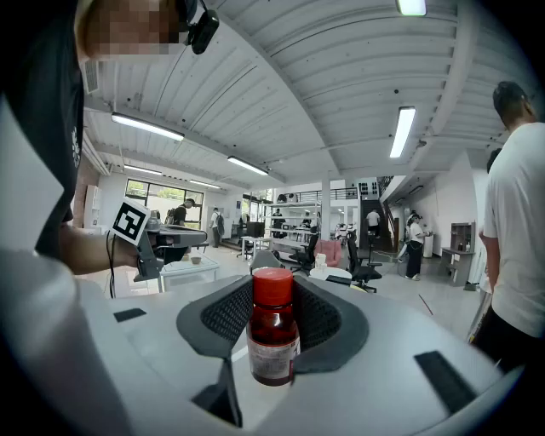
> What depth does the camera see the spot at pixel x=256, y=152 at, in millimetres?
approx. 2978 millimetres
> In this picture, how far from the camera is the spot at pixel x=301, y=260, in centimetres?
approx. 286.1 centimetres
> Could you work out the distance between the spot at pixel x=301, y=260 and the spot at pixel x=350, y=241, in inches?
approx. 48.2 inches
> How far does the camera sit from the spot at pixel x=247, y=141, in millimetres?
approx. 2522 millimetres
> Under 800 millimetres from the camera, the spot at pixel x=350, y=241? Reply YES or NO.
NO
